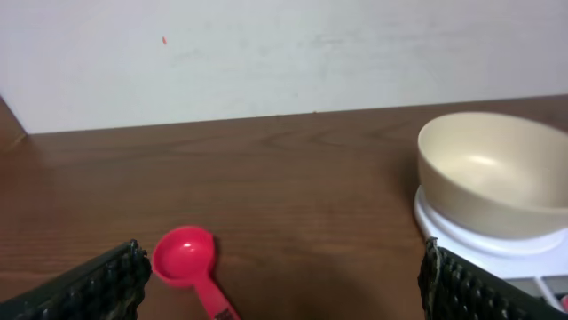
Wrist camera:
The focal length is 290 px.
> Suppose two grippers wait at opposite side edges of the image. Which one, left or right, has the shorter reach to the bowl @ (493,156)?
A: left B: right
B: right
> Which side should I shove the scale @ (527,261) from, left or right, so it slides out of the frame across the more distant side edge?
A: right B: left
A: right
